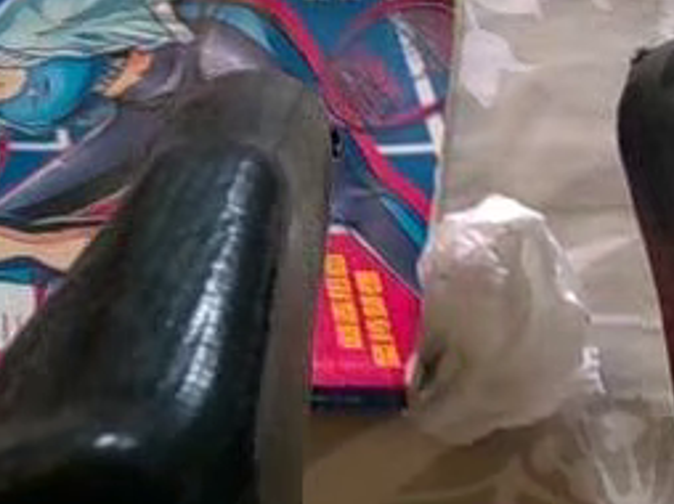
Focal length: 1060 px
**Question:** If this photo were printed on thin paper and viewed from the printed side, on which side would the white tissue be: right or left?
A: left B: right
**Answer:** B: right

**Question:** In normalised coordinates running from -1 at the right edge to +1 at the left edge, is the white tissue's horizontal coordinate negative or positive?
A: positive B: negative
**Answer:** B: negative

